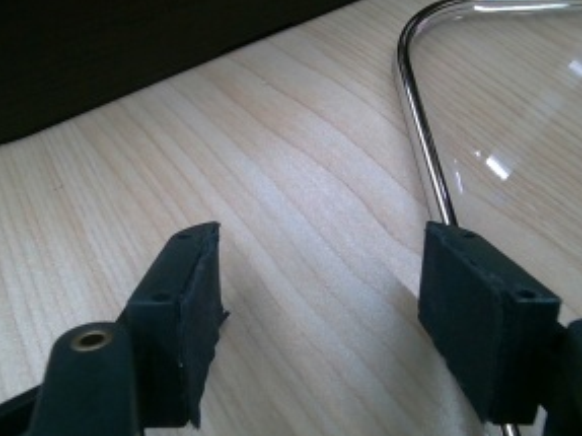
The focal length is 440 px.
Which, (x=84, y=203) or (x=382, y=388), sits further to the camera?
(x=84, y=203)

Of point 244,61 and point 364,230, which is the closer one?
point 364,230

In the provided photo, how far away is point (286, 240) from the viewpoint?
118 millimetres

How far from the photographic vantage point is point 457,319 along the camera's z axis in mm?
77

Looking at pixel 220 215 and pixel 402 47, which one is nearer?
pixel 220 215

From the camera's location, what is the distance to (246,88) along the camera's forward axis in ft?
0.491

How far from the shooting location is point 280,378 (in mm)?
99

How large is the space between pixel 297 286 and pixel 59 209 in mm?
70

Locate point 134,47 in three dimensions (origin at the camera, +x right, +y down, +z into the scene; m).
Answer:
(-0.048, -0.052, 0.135)

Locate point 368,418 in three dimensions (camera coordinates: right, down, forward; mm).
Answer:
(17, 43, 95)

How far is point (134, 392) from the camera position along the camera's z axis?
5.1 centimetres

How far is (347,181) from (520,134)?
0.191ft

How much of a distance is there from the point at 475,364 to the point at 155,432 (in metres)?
0.062

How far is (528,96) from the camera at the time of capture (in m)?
0.148

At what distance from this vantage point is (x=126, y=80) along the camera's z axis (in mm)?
142

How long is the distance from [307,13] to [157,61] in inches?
2.37

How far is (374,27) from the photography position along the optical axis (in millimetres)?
168

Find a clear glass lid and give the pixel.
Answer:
[562, 132]
